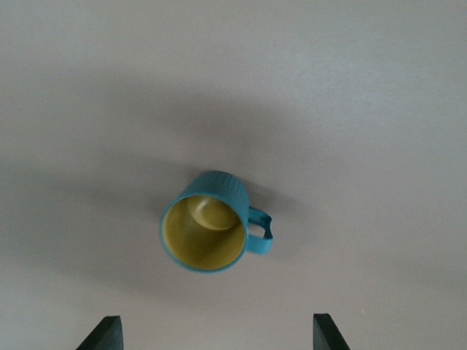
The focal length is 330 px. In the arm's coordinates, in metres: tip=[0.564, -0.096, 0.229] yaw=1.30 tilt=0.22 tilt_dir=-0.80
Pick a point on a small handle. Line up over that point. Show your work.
Small handle: at (258, 246)
Going straight down, the gripper lands at: (245, 212)
Error right in the picture ≈ 0.013 m
Error up in the picture ≈ -0.043 m
Picture right, in the arm's axes = (cos(yaw), sin(yaw)) = (cos(1.30), sin(1.30)) = (0.267, 0.964)
Picture up, in the arm's axes = (-sin(yaw), cos(yaw)) = (-0.964, 0.267)
Move = error right * picture right + error up * picture up = 0.013 * (0.267, 0.964) + (-0.043) * (-0.964, 0.267) = (0.045, 0.001) m
New position = tip + move = (0.564, -0.096) + (0.045, 0.001) = (0.609, -0.095) m
Distance to move = sqrt(0.045^2 + 0.001^2) = 0.045 m
Lined up already (within 0.02 m)? 0.045 >= 0.02, so no
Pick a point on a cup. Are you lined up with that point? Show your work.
Cup: at (204, 234)
Going straight down, the gripper lands at: (245, 212)
Error right in the picture ≈ -0.052 m
Error up in the picture ≈ -0.048 m
Picture right, in the arm's axes = (cos(yaw), sin(yaw)) = (cos(1.30), sin(1.30)) = (0.267, 0.964)
Picture up, in the arm's axes = (-sin(yaw), cos(yaw)) = (-0.964, 0.267)
Move = error right * picture right + error up * picture up = -0.052 * (0.267, 0.964) + (-0.048) * (-0.964, 0.267) = (0.032, -0.063) m
New position = tip + move = (0.564, -0.096) + (0.032, -0.063) = (0.596, -0.159) m
Distance to move = sqrt(0.032^2 + (-0.063)^2) = 0.071 m
Lined up (within 0.02 m)? 0.071 >= 0.02, so no
